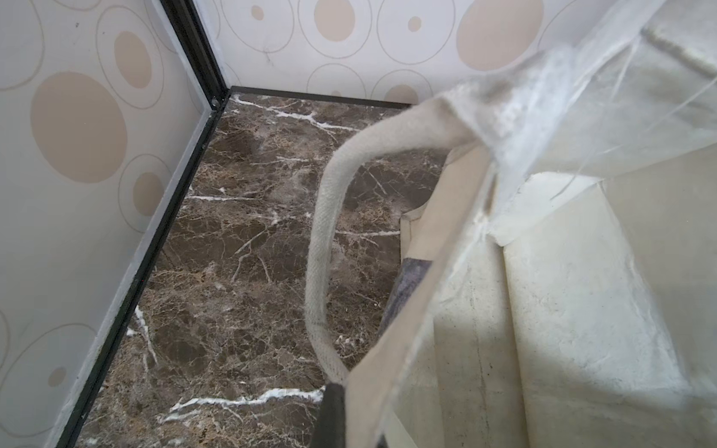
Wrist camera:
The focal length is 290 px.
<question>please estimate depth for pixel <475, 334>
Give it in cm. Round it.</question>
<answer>Approximately 31 centimetres.</answer>
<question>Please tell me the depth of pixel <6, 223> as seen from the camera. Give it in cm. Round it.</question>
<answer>Roughly 24 centimetres from the viewpoint.</answer>
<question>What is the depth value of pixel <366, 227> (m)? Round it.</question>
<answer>0.37 metres, roughly.</answer>
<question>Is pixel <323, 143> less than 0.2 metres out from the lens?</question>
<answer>no</answer>
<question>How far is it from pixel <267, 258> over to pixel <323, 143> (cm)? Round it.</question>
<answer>The distance is about 18 centimetres.</answer>
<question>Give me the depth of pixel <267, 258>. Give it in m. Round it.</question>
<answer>0.34 metres, roughly.</answer>
